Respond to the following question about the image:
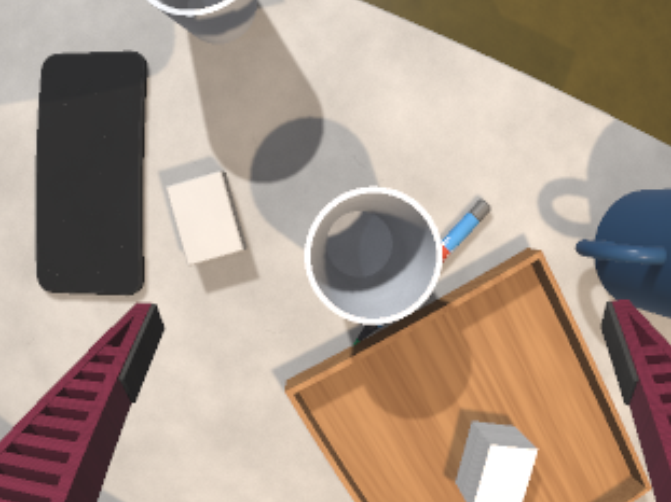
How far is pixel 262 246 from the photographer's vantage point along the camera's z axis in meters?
0.40

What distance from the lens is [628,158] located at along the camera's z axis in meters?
0.40

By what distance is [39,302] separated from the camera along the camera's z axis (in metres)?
0.40

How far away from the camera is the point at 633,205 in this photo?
37.4 cm

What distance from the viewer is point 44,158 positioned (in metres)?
0.38

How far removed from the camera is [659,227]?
0.33 m

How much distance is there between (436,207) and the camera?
40.1cm
